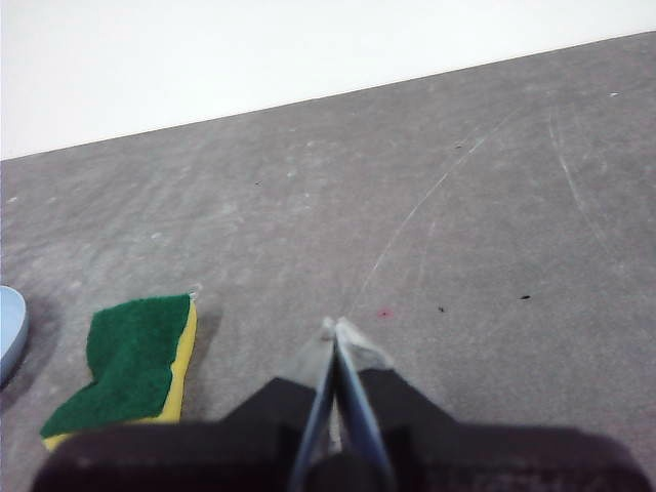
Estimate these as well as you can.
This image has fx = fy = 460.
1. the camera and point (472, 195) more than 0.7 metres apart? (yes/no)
no
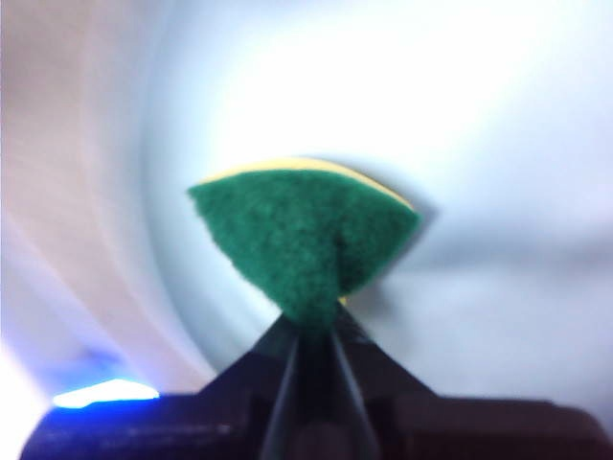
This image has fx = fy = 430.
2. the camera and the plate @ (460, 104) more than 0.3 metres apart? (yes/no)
no
